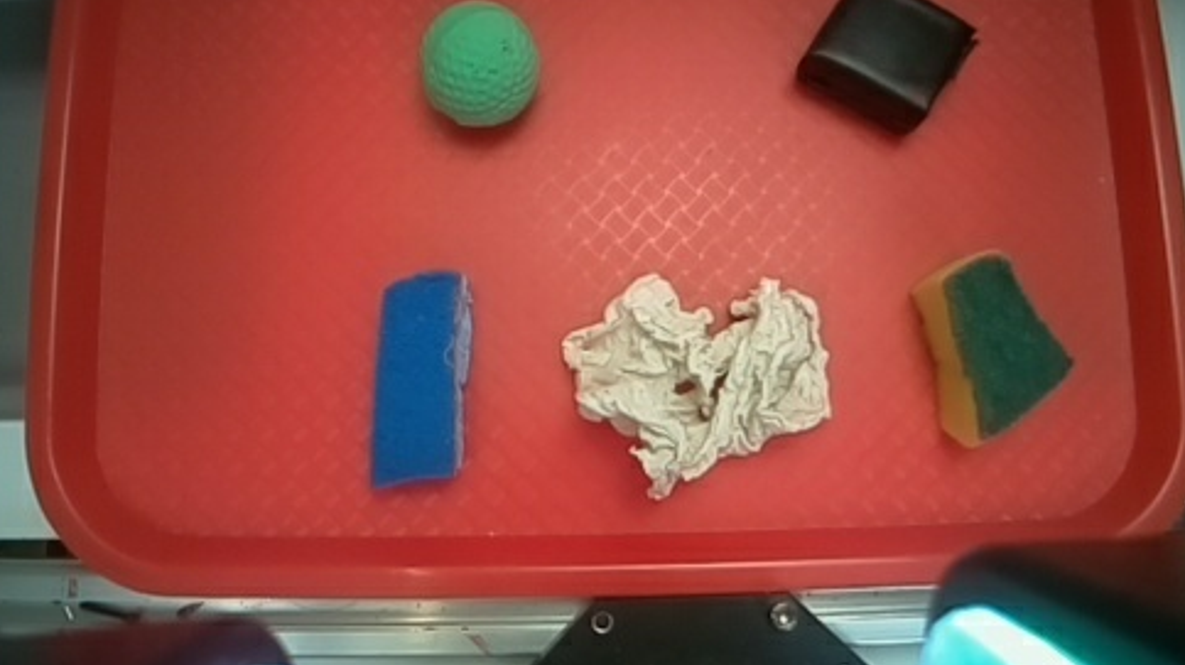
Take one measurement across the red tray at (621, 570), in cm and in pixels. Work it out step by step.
Physical span ≈ 41.6 cm
Edges: (42, 186), (1178, 186)
Apparent span = 1178 - 42 = 1136 px
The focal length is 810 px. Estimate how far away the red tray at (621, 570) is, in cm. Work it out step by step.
Depth = focal length * physical span / apparent span = 810 * 41.6 / 1136 = 29.7 cm
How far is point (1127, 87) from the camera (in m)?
0.29
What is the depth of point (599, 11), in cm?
30.3
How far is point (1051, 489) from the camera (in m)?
0.29
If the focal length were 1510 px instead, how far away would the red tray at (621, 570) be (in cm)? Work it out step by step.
Depth = focal length * physical span / apparent span = 1510 * 41.6 / 1136 = 55.3 cm
